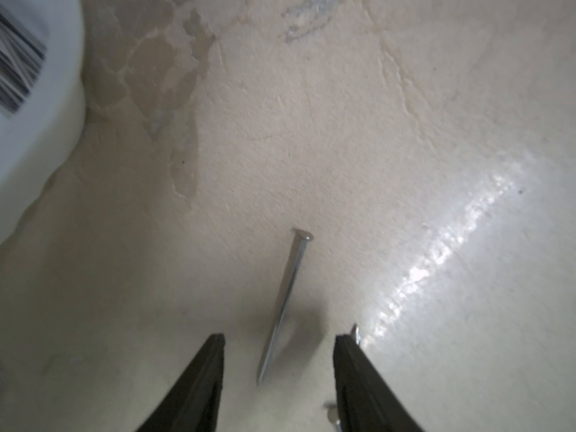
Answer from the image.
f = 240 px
[request] How far off is the surface at (338,45) from whoever took this picture?
[reply] 90 millimetres
[request] Looking at this photo, what's the depth of the surface at (552,328)?
[reply] 98 millimetres
[request] How far does the camera sit from the surface at (310,165)?
[reply] 97 millimetres
[request] Tell me the distance from the camera to the surface at (159,53).
[reply] 96 millimetres
